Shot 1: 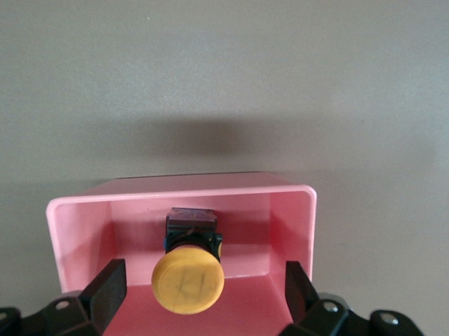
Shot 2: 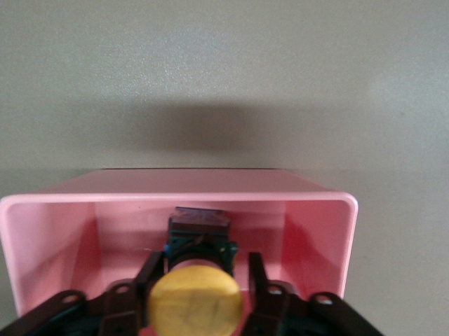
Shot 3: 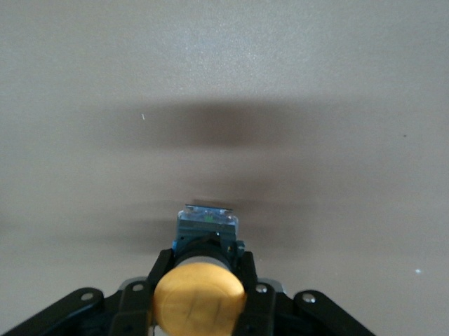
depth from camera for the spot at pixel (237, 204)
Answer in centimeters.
19
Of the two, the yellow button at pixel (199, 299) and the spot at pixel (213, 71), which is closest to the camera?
yellow button at pixel (199, 299)
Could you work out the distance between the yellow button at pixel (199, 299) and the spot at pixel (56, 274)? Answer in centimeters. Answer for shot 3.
16
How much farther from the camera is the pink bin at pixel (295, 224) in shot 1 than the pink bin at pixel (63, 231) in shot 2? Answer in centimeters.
4
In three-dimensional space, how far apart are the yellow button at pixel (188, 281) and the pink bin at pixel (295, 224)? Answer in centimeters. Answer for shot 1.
8
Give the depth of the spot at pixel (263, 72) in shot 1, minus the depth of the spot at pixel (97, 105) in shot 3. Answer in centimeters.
3
